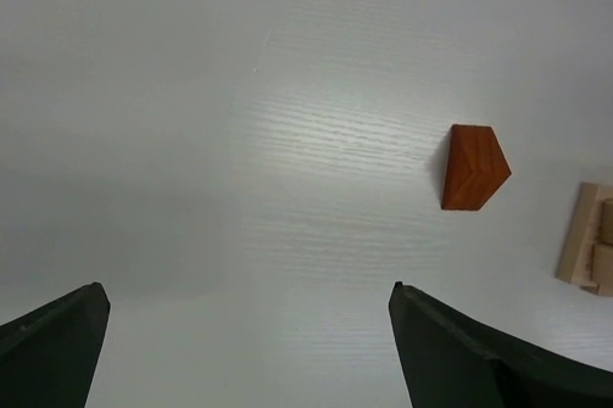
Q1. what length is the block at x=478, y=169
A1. In real life, the block at x=478, y=169 is about 0.056 meters long.

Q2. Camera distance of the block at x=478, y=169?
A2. The depth of the block at x=478, y=169 is 0.302 meters.

